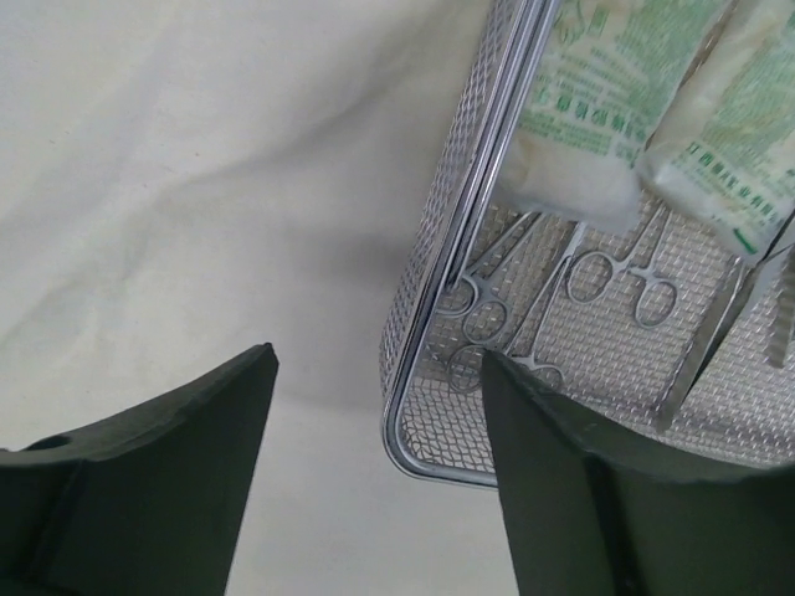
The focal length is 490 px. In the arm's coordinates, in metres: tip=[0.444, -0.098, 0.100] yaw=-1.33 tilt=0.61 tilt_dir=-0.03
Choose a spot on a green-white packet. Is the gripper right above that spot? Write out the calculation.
Green-white packet: at (718, 160)
Going straight down, the gripper lands at: (351, 285)
Error right in the picture ≈ 0.182 m
Error up in the picture ≈ 0.058 m
Picture right, in the arm's axes = (cos(yaw), sin(yaw)) = (cos(-1.33), sin(-1.33)) = (0.238, -0.971)
Picture up, in the arm's axes = (-sin(yaw), cos(yaw)) = (0.971, 0.238)
Move = error right × picture right + error up × picture up = 0.182 × (0.238, -0.971) + 0.058 × (0.971, 0.238) = (0.100, -0.163) m
New position = tip + move = (0.444, -0.098) + (0.100, -0.163) = (0.544, -0.261) m
Length of the move = √(0.100² + (-0.163)²) = 0.191 m
Lined up (within 0.02 m)? 0.191 ≥ 0.02, so no
